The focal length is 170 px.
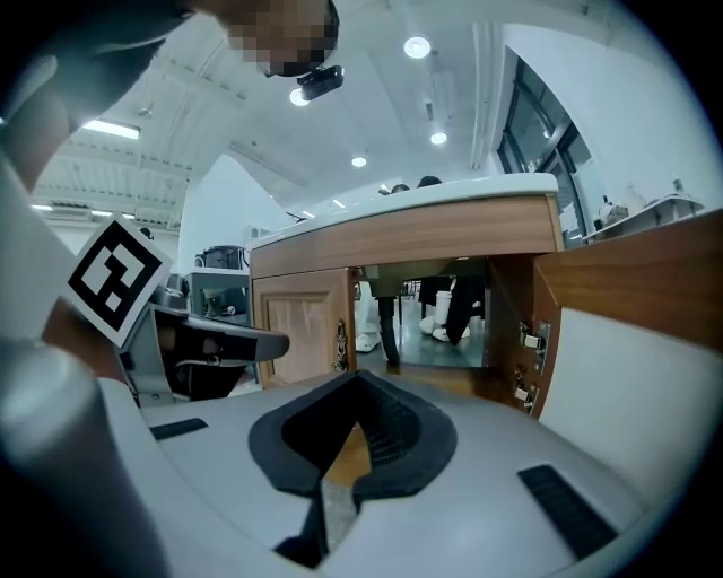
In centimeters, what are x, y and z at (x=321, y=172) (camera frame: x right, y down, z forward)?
(-146.4, -441.5, 590.2)

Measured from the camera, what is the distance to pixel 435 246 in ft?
0.650

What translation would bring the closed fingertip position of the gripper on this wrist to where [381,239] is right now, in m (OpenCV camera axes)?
(0.038, -0.115, 0.124)

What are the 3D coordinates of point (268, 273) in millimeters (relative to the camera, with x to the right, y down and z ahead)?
(-197, -23, 346)

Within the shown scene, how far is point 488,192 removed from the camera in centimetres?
16.0

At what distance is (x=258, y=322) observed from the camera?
0.366 m

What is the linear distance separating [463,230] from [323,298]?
226 mm

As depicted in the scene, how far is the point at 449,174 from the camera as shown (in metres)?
4.898

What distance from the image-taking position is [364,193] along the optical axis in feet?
20.857

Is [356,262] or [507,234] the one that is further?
[356,262]

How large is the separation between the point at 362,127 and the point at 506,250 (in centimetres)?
599.7

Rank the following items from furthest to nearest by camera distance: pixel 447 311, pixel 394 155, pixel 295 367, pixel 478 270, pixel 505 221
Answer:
pixel 394 155 > pixel 447 311 > pixel 478 270 > pixel 295 367 > pixel 505 221

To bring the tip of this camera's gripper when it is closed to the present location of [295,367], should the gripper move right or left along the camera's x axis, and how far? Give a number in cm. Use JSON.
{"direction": "left", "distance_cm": 12.3}

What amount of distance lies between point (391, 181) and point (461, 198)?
6942mm

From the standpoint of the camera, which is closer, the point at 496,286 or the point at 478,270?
the point at 496,286

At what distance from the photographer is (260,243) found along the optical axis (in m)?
0.359

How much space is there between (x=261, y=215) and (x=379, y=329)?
418.1 centimetres

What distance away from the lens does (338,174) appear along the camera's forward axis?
5987 mm

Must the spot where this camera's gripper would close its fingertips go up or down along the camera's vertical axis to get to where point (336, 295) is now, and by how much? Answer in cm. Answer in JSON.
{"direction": "up", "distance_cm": 3.6}

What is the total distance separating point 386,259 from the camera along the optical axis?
0.745ft

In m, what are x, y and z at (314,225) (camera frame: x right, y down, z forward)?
(-0.077, -0.103, 0.282)

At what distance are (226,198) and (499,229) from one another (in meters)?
4.171

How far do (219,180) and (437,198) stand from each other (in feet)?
13.685

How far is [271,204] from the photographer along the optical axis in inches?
155.51

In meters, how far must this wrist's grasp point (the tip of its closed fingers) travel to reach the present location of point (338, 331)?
0.151

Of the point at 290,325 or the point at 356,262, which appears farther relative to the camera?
the point at 290,325

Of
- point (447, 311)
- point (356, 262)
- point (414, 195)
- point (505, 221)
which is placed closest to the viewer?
point (505, 221)
